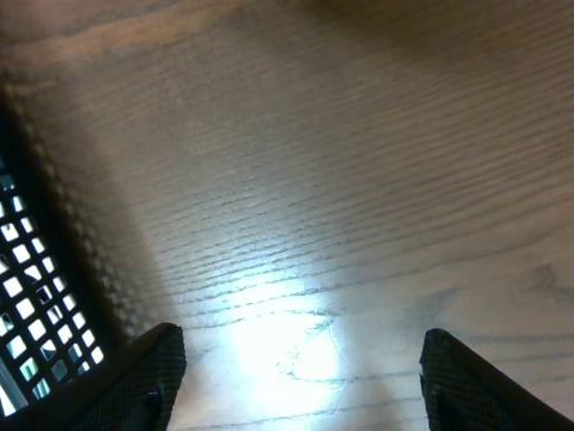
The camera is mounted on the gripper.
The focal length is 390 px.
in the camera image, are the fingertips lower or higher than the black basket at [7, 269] lower
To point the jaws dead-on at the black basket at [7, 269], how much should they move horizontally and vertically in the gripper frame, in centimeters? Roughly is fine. 14 centimeters to the left, 3 centimeters down
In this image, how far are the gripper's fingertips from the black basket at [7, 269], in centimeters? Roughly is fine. 17 centimeters
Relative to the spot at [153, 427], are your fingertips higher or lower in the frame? higher
